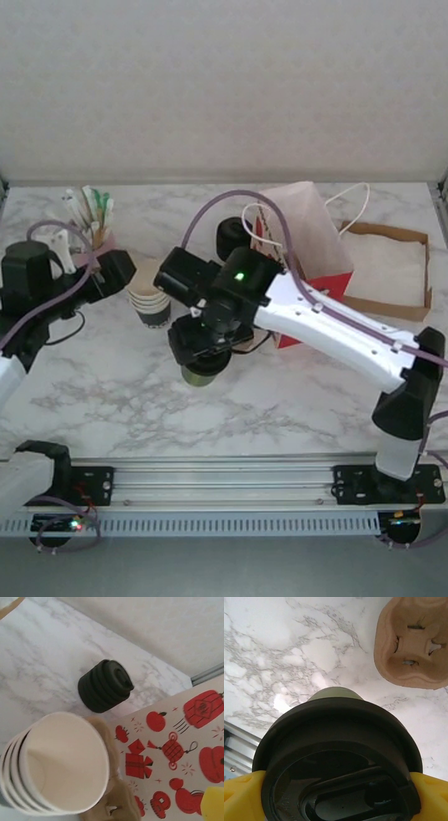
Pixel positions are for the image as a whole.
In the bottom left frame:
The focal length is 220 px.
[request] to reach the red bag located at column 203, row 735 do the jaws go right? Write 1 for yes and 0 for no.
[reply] 1
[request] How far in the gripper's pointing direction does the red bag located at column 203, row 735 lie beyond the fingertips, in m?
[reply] The red bag located at column 203, row 735: 0.213 m.
